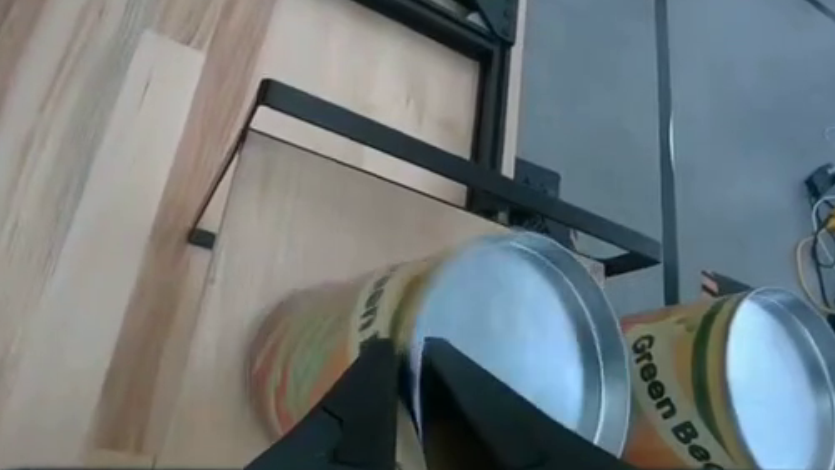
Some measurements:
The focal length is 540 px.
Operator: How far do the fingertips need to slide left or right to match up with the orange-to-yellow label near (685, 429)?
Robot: 9.2 centimeters to the right, roughly.
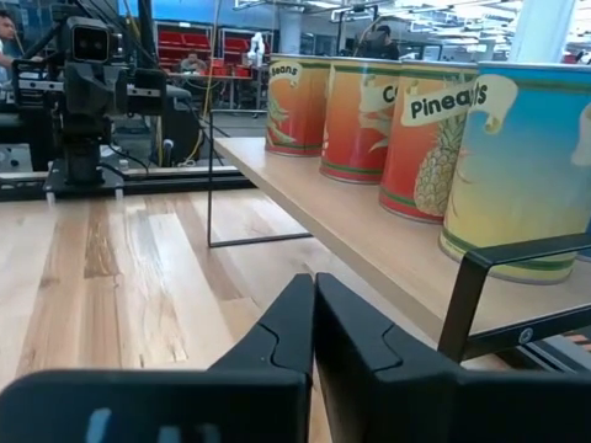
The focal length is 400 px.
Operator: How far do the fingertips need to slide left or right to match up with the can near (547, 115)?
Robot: 10.9 centimeters to the right, roughly.
